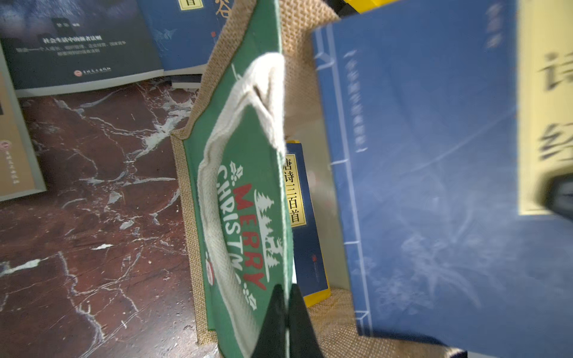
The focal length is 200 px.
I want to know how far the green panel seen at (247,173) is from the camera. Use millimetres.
117 millimetres
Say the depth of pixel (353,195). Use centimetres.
11.0 centimetres
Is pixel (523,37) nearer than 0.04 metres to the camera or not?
no
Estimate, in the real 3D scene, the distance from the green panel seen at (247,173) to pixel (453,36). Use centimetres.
11.3 centimetres
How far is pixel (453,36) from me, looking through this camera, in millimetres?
85 millimetres
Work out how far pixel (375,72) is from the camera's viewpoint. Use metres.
0.096 metres
